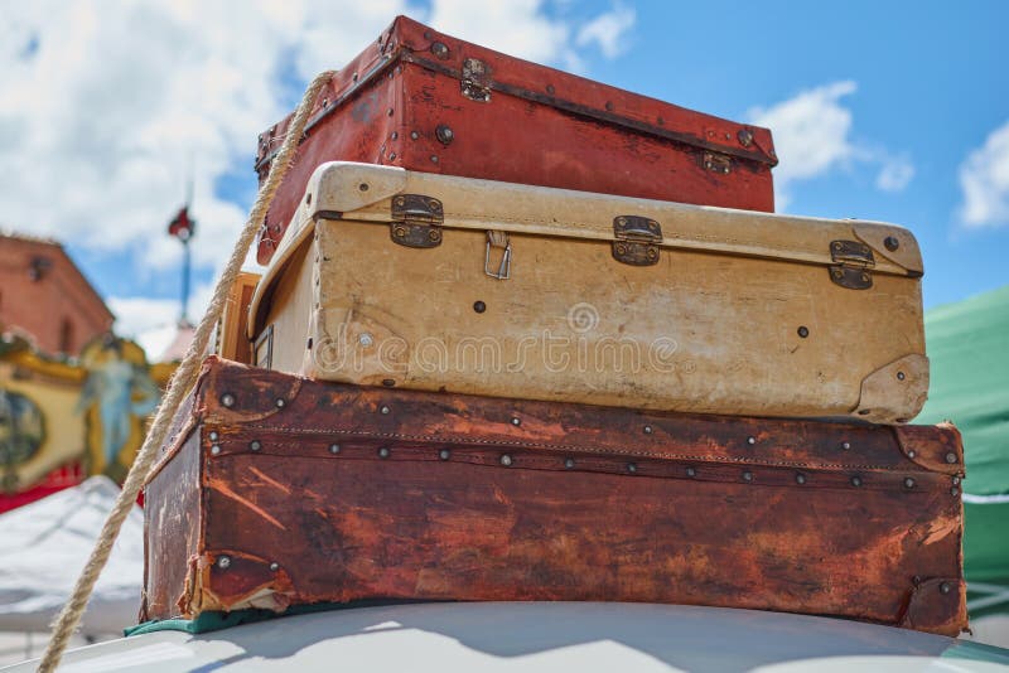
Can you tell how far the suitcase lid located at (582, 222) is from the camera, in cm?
About 116.7 centimeters.
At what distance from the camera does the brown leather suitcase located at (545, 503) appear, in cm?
Its depth is about 110.6 centimeters.
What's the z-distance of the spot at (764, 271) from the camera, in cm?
The depth is 121.8 centimeters.
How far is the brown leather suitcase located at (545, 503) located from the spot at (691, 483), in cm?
The distance is about 14.0 centimeters.
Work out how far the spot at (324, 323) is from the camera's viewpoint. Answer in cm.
Somewhere near 108.0 centimeters.
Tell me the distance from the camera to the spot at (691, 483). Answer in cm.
That's 114.7 centimeters.
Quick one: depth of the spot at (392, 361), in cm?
Close to 108.6 centimeters.
